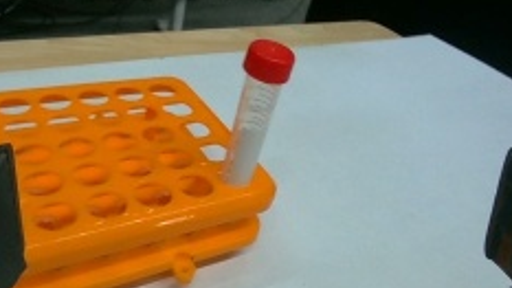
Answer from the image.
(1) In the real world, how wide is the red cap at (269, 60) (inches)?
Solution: Approx. 0.8in
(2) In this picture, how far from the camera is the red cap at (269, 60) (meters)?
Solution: Approx. 0.198m
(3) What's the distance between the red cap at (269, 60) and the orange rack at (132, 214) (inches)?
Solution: Approx. 3.5in
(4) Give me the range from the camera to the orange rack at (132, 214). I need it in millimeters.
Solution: Approx. 211mm
